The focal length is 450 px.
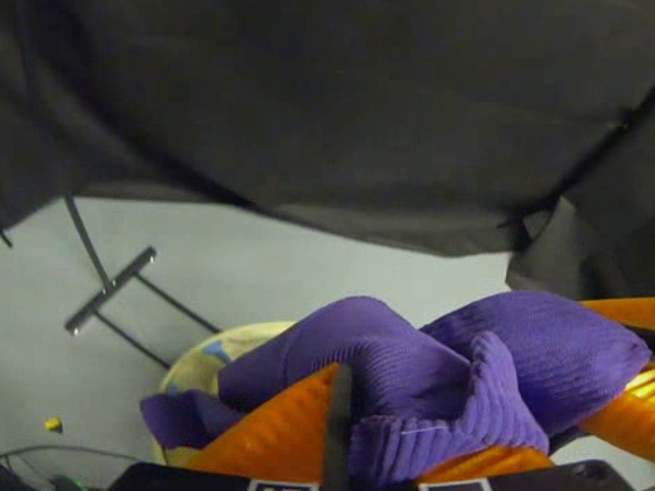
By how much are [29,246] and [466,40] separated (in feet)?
4.035

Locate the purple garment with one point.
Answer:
(436,371)

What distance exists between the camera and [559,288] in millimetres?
1203

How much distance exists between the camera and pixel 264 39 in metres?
0.678

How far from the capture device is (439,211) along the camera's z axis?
46.72 inches

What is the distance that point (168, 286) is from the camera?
42.54 inches

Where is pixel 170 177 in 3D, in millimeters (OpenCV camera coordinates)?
(-403, -183, 1061)

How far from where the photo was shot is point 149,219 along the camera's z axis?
46.42 inches

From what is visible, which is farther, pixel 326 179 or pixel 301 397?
pixel 326 179

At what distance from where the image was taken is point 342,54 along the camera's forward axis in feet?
2.329

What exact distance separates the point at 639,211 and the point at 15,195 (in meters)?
1.681

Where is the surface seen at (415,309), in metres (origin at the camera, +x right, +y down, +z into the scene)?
(0.233, 0.202, 1.166)

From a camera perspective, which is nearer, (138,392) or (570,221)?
(138,392)

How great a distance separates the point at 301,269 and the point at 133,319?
0.465m

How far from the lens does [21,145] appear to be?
856mm

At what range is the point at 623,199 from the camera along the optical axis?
1004mm

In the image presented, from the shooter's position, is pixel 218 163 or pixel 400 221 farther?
pixel 400 221

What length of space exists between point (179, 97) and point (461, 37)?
0.558 meters
